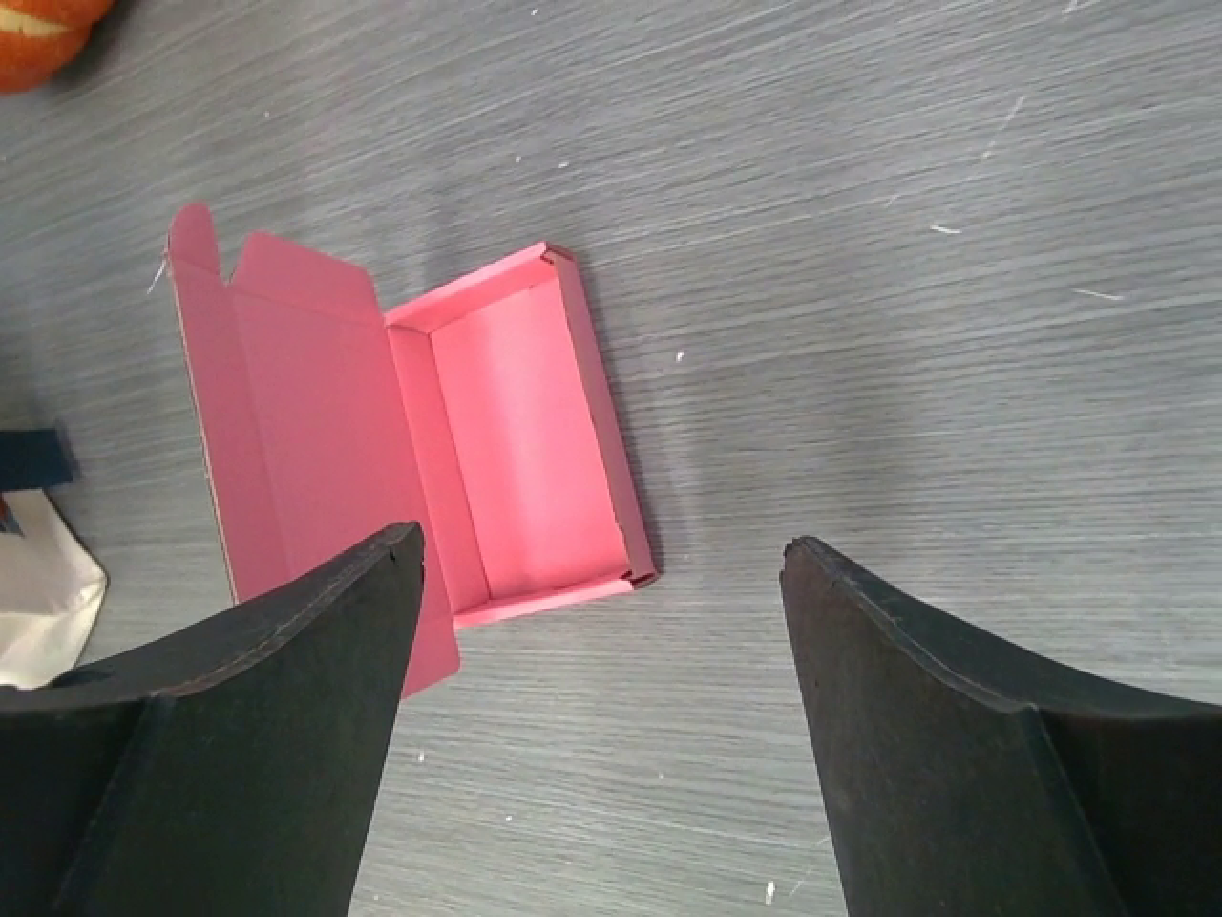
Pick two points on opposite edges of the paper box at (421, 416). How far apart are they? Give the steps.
Actual size ≈ 13.6 cm
Edges: (210, 472), (602, 370)
Size in the image = sqrt((602 - 210)^2 + (472 - 370)^2) = 405 px
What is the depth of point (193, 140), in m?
0.386
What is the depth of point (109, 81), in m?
0.416
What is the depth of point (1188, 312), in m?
0.206
